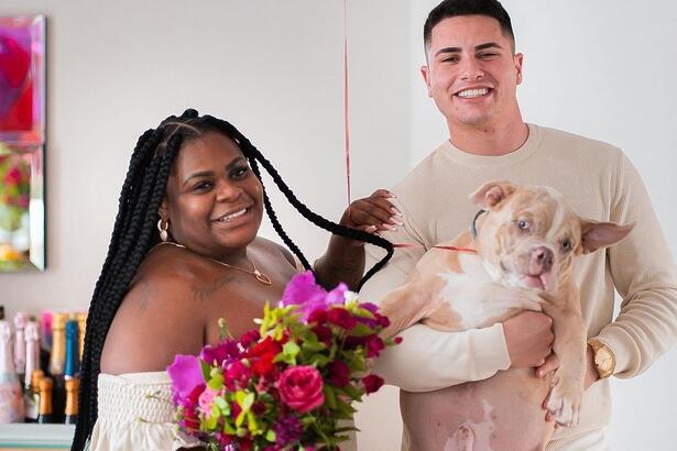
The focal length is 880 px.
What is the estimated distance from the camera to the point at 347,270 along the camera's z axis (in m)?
1.81

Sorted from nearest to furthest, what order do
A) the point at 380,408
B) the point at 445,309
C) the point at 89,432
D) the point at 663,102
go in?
the point at 445,309, the point at 89,432, the point at 663,102, the point at 380,408

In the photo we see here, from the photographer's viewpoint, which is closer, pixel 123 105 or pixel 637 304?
pixel 637 304

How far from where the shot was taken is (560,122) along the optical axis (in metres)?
2.13

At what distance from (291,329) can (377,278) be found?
335 mm

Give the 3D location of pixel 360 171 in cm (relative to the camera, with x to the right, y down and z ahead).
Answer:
(8, -19, 306)

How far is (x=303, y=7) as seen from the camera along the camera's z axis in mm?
3129

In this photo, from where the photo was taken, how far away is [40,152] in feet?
10.5

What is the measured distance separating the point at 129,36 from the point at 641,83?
1.89 m

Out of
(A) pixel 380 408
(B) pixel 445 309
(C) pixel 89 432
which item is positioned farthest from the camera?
(A) pixel 380 408

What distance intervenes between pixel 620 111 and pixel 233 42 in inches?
60.9

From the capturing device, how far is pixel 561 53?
211 centimetres

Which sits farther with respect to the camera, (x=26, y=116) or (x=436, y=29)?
(x=26, y=116)

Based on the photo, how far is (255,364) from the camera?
1.14 m

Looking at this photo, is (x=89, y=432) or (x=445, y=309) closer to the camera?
(x=445, y=309)

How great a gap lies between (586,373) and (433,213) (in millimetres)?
342

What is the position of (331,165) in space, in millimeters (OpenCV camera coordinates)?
(-23, -212, 3115)

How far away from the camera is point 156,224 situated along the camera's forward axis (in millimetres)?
1575

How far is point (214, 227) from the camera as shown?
4.99ft

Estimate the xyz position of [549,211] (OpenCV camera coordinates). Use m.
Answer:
(0.30, -0.02, 1.24)

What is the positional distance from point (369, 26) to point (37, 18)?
1.20 m

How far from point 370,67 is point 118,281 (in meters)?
1.77

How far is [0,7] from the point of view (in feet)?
10.7
